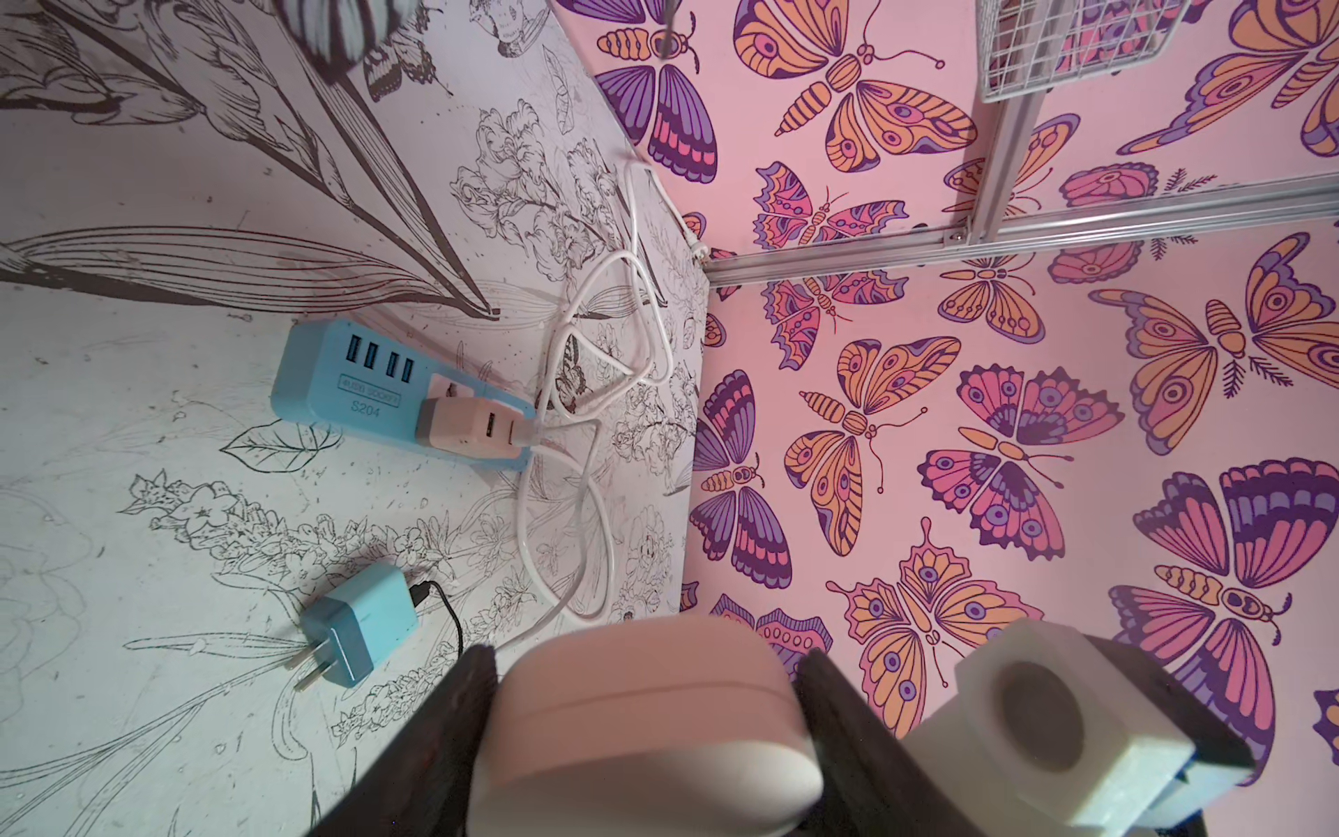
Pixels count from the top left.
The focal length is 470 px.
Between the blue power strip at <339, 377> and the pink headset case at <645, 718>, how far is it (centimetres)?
22.3 centimetres
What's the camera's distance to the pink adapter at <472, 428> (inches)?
Somewhere near 10.2 inches.
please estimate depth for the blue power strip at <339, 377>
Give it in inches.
The camera is 9.0 inches from the blue power strip at <339, 377>.
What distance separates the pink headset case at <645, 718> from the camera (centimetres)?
7.5 centimetres or so.
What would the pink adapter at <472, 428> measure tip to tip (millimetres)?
It's 66 millimetres long.
